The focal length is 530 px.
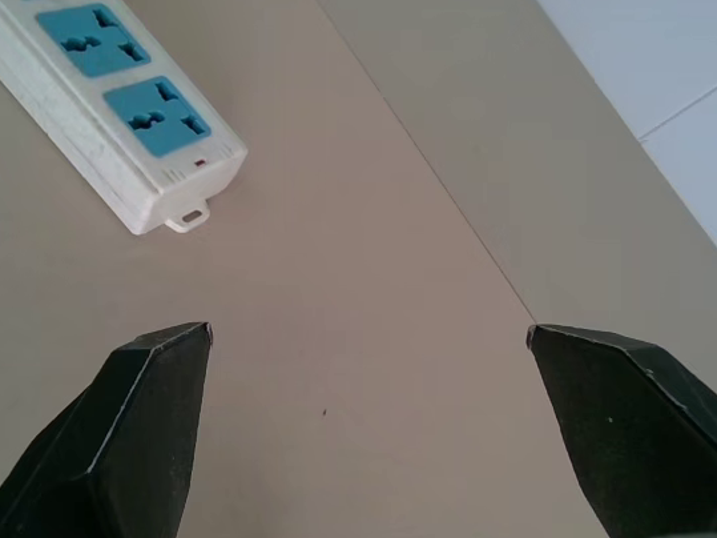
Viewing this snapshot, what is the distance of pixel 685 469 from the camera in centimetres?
6.4

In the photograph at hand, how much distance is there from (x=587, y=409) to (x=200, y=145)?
198 millimetres

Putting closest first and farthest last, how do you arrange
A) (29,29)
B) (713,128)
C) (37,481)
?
1. (37,481)
2. (29,29)
3. (713,128)

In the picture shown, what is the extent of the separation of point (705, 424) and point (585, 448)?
0.92 inches

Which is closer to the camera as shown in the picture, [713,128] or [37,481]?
[37,481]

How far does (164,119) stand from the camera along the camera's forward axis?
0.225 m

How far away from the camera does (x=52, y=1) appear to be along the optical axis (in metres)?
0.215

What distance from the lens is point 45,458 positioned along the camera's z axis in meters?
0.057

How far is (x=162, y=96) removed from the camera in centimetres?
23.6

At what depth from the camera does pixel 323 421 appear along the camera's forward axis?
0.253 metres

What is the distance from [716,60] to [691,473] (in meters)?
0.632

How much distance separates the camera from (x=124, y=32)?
0.231 m

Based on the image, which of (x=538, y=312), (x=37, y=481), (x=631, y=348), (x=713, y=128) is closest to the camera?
(x=37, y=481)

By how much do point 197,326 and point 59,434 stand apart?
35mm

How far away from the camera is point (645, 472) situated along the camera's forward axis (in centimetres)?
7.0

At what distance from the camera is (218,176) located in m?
0.249

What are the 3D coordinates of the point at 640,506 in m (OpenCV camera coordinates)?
(0.038, 0.032, 0.071)

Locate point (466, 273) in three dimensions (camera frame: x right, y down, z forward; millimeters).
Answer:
(77, 4, 382)

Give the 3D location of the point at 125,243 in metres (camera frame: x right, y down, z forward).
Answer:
(-0.106, -0.012, 0.233)

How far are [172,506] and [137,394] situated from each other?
23 millimetres

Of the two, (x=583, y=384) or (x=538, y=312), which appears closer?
(x=583, y=384)

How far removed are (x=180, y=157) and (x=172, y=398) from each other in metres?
0.166

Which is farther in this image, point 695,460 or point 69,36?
point 69,36
